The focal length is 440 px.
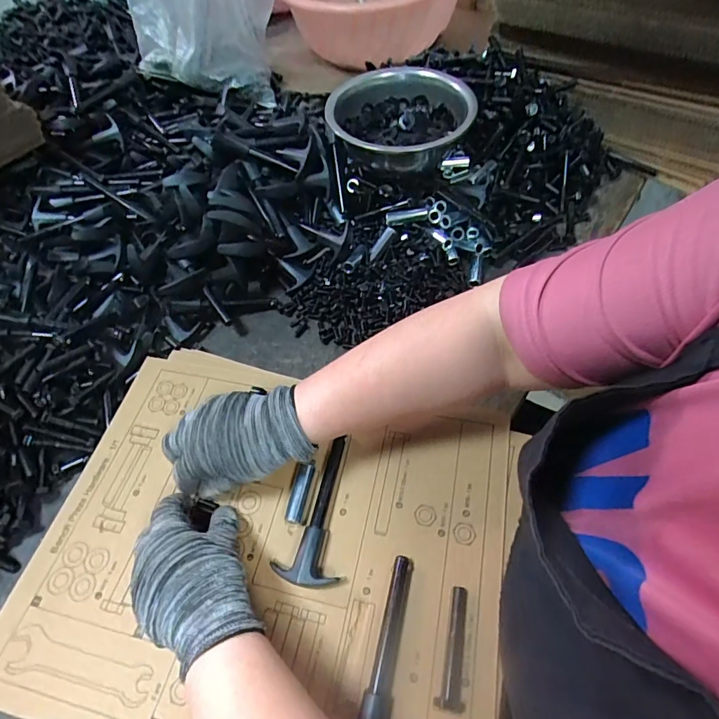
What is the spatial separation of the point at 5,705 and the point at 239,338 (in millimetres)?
362

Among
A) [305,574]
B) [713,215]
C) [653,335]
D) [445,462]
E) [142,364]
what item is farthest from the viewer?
[142,364]

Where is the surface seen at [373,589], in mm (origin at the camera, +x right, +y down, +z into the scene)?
(11, 178, 338)

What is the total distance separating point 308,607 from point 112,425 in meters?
0.263

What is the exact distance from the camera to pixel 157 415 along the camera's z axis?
0.440 meters

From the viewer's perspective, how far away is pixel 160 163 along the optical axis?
0.666m

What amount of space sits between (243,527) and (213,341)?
0.770 feet

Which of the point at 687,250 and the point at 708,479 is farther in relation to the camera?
the point at 687,250

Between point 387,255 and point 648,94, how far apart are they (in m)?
0.386

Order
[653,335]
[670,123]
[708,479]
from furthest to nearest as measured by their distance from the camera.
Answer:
[670,123], [653,335], [708,479]

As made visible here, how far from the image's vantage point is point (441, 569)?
0.342m

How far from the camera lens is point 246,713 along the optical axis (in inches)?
9.08

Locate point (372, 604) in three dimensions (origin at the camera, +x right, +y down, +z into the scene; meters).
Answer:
(0.010, 0.187, 0.332)

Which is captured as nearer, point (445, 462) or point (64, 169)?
point (445, 462)

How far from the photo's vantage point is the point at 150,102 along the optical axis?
0.764 metres

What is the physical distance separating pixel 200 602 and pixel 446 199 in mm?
483

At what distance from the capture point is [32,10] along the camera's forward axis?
0.970m

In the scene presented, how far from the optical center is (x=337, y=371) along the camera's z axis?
341mm

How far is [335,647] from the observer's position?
1.041ft

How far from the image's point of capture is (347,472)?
39.2 centimetres

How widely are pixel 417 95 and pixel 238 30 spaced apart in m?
0.449

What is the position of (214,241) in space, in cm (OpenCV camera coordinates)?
(-17.2, -13.9, 51.6)

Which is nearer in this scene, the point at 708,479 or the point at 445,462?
the point at 708,479
